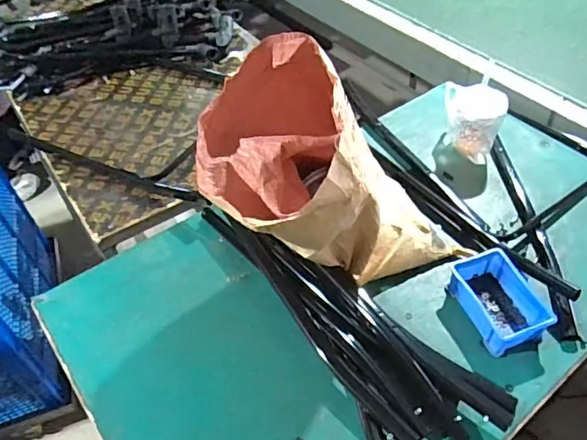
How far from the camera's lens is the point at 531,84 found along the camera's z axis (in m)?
1.21

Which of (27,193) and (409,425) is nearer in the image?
(409,425)

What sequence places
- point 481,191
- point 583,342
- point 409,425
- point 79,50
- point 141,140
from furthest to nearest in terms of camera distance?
1. point 79,50
2. point 141,140
3. point 481,191
4. point 583,342
5. point 409,425

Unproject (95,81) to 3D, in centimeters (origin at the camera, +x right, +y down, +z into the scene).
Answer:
(-49.4, -34.6, 129.2)

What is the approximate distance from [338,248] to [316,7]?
212.8cm

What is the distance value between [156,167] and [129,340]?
390 mm

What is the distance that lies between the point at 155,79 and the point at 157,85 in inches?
1.38

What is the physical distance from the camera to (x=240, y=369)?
29.13 inches

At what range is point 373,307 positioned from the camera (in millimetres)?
760

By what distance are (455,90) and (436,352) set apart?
1.696 ft

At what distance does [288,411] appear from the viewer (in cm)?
69.0

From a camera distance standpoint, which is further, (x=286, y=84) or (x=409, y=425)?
(x=286, y=84)

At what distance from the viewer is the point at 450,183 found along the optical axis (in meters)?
0.97

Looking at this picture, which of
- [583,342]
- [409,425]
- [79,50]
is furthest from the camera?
[79,50]

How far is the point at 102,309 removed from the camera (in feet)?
2.67

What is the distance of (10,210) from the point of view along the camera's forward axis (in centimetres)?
155.3

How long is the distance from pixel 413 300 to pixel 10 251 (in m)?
1.17

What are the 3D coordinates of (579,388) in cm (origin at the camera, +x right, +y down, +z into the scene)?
(91.0, 53.6, 156.1)

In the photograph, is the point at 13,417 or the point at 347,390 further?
the point at 13,417

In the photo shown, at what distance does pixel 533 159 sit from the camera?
3.313 feet

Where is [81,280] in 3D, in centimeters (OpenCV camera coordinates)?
(-35.2, 10.1, 86.3)

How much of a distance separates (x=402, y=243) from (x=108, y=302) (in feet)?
1.57

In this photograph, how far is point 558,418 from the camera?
1.62m
